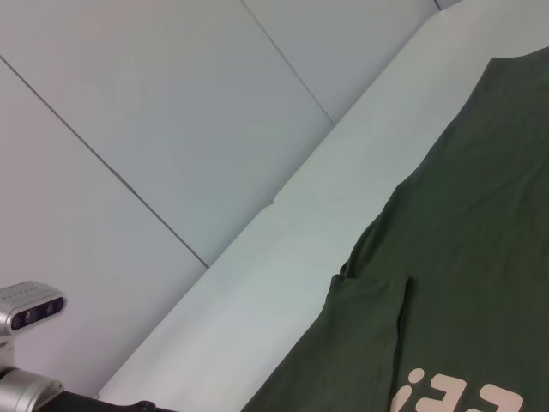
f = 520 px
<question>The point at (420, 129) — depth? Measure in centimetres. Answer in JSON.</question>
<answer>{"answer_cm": 74.4}</answer>
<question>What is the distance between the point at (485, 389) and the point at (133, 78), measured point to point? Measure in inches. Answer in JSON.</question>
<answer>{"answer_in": 27.9}</answer>
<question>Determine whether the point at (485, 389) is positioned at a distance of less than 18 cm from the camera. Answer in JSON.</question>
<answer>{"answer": false}</answer>
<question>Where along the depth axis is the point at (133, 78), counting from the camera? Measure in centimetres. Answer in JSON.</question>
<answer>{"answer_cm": 85.0}</answer>
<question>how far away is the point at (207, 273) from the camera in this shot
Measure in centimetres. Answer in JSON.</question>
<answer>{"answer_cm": 89.5}</answer>
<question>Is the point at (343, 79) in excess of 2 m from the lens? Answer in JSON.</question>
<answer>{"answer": false}</answer>
